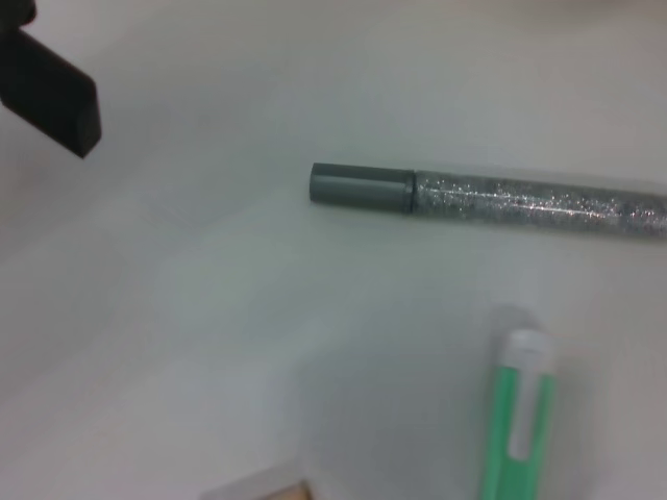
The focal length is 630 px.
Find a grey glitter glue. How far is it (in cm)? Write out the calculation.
Location: (491, 197)
Edges: (486, 223), (491, 177)
Span in the image = √((491 − 486)² + (223 − 177)²) = 46 px
Physical span ≈ 1.4 cm
Depth = focal length × physical span / span in the image = 630 × 1.4 / 46 = 19.2 cm
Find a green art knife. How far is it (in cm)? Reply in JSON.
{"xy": [519, 418], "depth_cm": 18.7}
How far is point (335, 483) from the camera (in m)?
0.19
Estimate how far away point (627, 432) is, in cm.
18.8
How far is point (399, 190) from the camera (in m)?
0.19
